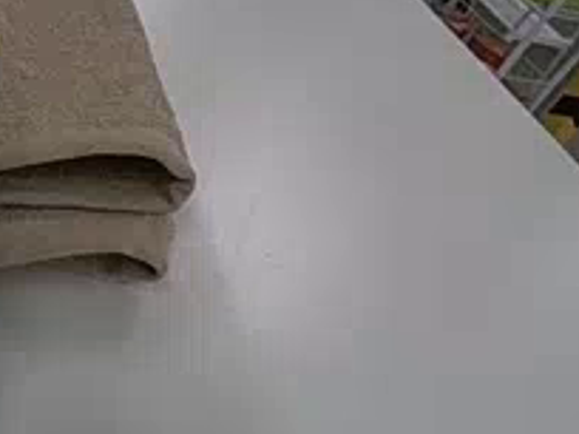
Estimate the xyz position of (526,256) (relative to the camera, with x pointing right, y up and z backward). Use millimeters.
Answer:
(144, -24, -394)

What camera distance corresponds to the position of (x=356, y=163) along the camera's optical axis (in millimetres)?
381

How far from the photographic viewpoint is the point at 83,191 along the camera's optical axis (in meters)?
0.22

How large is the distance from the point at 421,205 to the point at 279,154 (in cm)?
9.5

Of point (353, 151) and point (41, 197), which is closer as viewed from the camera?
point (41, 197)

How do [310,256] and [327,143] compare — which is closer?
[310,256]

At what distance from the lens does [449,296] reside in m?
0.33

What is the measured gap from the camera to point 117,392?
0.21 m

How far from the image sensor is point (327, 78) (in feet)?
1.45

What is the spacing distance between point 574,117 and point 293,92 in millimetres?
2093

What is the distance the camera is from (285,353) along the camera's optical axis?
0.26 m

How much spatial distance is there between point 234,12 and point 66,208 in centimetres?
27.1

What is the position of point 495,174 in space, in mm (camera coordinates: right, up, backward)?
(144, 30, -452)

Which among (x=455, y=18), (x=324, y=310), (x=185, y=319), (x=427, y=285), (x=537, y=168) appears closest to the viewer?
(x=185, y=319)

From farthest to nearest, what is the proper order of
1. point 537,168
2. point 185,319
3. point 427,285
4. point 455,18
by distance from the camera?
point 455,18 > point 537,168 > point 427,285 > point 185,319

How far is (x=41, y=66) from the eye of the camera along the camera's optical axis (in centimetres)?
25.0

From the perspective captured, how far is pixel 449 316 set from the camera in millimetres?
322

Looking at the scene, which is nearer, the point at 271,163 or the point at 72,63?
the point at 72,63

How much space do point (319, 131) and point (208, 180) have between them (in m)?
0.10

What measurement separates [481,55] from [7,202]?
1.71m

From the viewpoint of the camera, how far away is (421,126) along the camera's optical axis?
45.4 centimetres

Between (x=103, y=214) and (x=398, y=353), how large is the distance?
147 millimetres

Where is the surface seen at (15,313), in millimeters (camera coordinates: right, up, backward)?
(-98, -34, -211)
